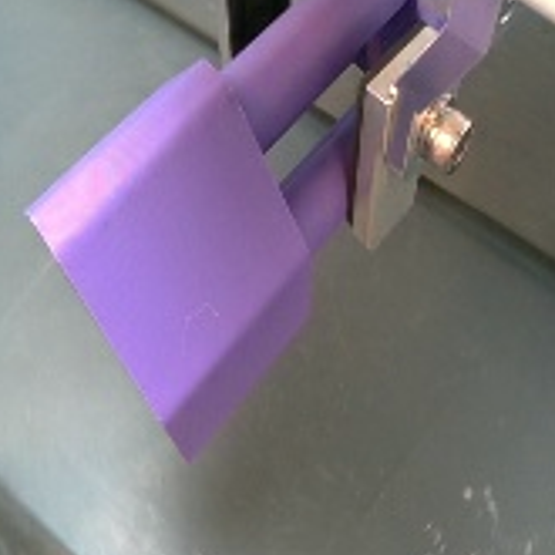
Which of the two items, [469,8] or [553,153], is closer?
[469,8]

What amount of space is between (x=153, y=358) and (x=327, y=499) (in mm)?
135

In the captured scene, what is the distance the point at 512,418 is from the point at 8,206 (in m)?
0.251

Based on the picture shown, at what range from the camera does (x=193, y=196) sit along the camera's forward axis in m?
0.096

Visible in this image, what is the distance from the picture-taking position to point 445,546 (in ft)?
0.679

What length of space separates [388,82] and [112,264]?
0.060 meters

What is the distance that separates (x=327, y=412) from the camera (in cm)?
22.7

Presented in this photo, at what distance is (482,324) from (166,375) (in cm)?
19.5

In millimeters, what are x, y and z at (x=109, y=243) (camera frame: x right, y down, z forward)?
(-28, -4, 89)

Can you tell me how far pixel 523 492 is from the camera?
0.218 m

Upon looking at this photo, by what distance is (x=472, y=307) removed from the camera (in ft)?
0.839

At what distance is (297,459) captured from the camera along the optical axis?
8.57 inches

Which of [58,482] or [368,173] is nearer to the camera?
[368,173]

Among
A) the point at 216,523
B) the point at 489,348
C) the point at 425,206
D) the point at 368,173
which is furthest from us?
the point at 425,206

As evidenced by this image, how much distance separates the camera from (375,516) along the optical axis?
210 mm

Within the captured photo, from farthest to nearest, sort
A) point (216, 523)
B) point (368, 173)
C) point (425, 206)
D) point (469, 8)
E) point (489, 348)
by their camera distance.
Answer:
point (425, 206) → point (489, 348) → point (216, 523) → point (368, 173) → point (469, 8)

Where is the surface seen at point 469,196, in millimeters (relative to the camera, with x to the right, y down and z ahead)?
(101, -32, 273)

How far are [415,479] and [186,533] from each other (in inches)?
3.67

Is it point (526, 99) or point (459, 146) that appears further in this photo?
point (526, 99)

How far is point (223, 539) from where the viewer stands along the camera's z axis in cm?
20.2

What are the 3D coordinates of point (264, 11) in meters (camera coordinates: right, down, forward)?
(-0.003, -0.052, 0.134)

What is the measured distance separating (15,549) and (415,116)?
0.175 metres

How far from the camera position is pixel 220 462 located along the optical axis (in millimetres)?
215
